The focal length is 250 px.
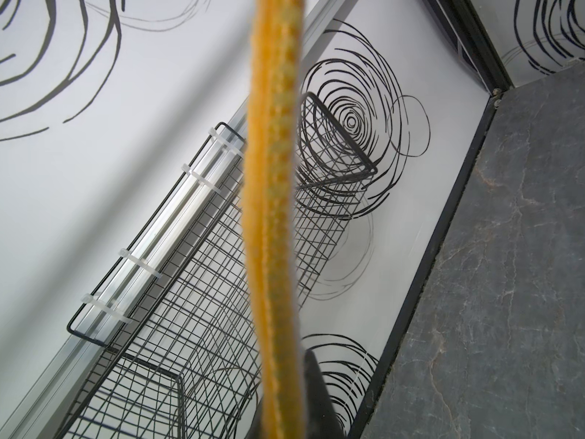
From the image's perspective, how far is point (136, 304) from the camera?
0.857 feet

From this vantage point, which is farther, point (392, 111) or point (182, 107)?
point (392, 111)

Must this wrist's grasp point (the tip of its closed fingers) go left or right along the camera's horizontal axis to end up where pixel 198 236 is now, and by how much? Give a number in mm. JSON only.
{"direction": "left", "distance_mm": 115}

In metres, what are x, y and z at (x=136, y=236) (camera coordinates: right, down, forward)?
(-0.165, 0.017, 0.262)

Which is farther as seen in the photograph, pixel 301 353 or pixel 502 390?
pixel 502 390

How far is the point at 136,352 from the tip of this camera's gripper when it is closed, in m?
0.255

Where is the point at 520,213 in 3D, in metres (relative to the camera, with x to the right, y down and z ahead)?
(0.344, -0.008, 0.367)

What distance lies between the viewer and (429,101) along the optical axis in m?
0.521

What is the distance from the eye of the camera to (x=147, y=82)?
0.943ft

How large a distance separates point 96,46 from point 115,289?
242 millimetres

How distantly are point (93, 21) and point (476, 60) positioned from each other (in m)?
0.680

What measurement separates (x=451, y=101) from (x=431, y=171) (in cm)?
16.3

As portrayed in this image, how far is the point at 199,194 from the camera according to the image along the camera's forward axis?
0.289 metres

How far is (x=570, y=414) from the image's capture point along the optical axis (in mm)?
236

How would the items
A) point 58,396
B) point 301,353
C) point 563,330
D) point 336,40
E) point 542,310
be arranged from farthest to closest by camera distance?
point 336,40 > point 542,310 > point 563,330 > point 58,396 > point 301,353

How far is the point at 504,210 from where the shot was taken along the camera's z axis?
1.271 feet

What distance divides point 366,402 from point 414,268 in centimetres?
24.1

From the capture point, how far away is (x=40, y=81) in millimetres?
246

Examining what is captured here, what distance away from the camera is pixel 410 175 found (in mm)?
496

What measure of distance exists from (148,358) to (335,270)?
0.942 ft

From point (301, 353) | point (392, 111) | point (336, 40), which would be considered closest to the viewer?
point (301, 353)

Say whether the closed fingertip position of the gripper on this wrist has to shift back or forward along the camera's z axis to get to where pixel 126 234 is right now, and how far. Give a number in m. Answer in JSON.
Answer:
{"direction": "forward", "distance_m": 0.189}

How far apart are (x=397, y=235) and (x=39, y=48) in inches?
21.42

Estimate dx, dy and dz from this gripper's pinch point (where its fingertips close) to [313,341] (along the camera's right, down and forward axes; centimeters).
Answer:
(3.5, 13.9, 31.3)

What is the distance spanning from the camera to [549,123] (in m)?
0.406

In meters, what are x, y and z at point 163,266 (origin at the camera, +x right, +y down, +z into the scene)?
(-0.144, 0.049, 0.275)

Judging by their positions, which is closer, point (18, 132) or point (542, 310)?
point (18, 132)
